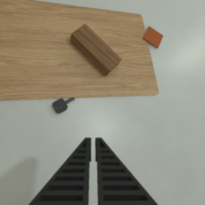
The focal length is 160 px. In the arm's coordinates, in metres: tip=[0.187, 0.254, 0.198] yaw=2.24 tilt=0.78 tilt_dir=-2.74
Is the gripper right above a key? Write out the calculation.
Key: at (61, 104)
Spot straight below the gripper: (72, 143)
Error right in the image ≈ -0.024 m
Error up in the image ≈ 0.071 m
Image right, in the arm's axes = (cos(yaw), sin(yaw)) = (cos(2.24), sin(2.24)) = (-0.620, 0.784)
Image up, in the arm's axes = (-sin(yaw), cos(yaw)) = (-0.784, -0.620)
Move = error right × image right + error up × image up = -0.024 × (-0.620, 0.784) + 0.071 × (-0.784, -0.620) = (-0.041, -0.063) m
Target = tip + move = (0.187, 0.254) + (-0.041, -0.063) = (0.146, 0.191) m
Distance to move = √((-0.041)² + (-0.063)²) = 0.075 m
Lined up (within 0.02 m)? 0.075 ≥ 0.02, so no
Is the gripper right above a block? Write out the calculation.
Block: at (95, 49)
Spot straight below the gripper: (72, 143)
Error right in the image ≈ 0.036 m
Error up in the image ≈ 0.187 m
Image right, in the arm's axes = (cos(yaw), sin(yaw)) = (cos(2.24), sin(2.24)) = (-0.620, 0.784)
Image up, in the arm's axes = (-sin(yaw), cos(yaw)) = (-0.784, -0.620)
Move = error right × image right + error up × image up = 0.036 × (-0.620, 0.784) + 0.187 × (-0.784, -0.620) = (-0.169, -0.088) m
Target = tip + move = (0.187, 0.254) + (-0.169, -0.088) = (0.018, 0.166) m
Distance to move = √((-0.169)² + (-0.088)²) = 0.191 m
Lined up (within 0.02 m)? 0.191 ≥ 0.02, so no
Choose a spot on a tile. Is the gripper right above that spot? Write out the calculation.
Tile: at (152, 37)
Spot straight below the gripper: (72, 143)
Error right in the image ≈ 0.197 m
Error up in the image ≈ 0.267 m
Image right, in the arm's axes = (cos(yaw), sin(yaw)) = (cos(2.24), sin(2.24)) = (-0.620, 0.784)
Image up, in the arm's axes = (-sin(yaw), cos(yaw)) = (-0.784, -0.620)
Move = error right × image right + error up × image up = 0.197 × (-0.620, 0.784) + 0.267 × (-0.784, -0.620) = (-0.331, -0.011) m
Target = tip + move = (0.187, 0.254) + (-0.331, -0.011) = (-0.144, 0.243) m
Distance to move = √((-0.331)² + (-0.011)²) = 0.331 m
Lined up (within 0.02 m)? 0.331 ≥ 0.02, so no
